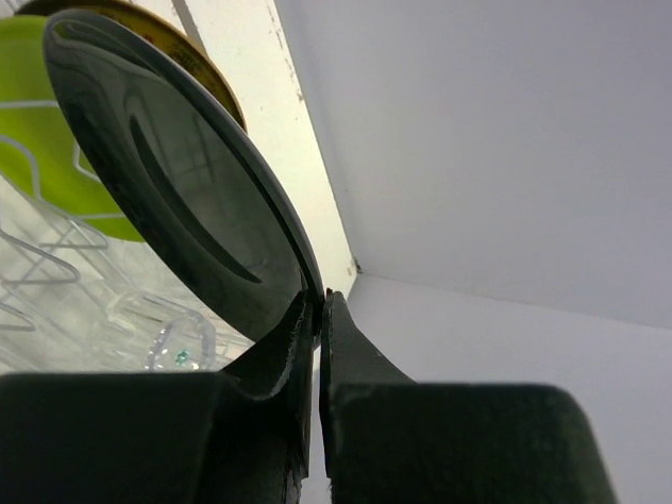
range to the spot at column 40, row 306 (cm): 30.2
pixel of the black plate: column 175, row 178
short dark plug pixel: Short dark plug not visible.
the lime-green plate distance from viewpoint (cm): 22.0
